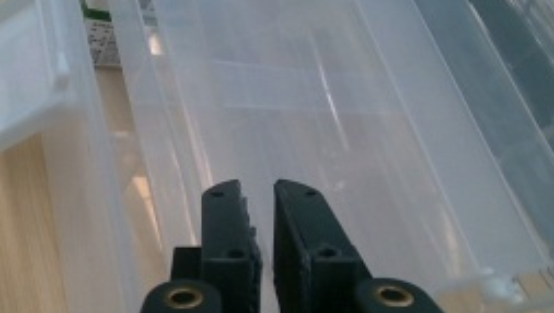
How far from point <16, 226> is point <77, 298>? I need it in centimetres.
Close to 5.2 cm.

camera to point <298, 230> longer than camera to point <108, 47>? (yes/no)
No.

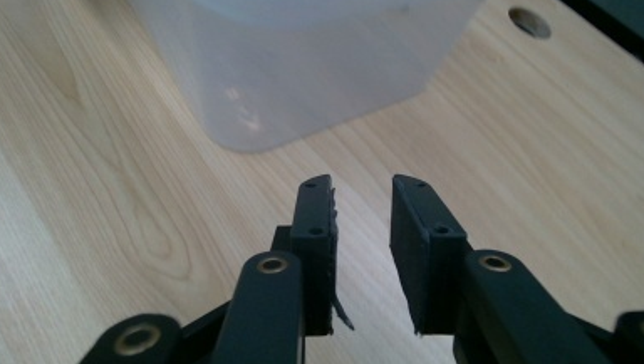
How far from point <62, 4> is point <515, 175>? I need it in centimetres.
Close to 31.9 cm.

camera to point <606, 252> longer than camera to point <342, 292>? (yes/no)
Yes.

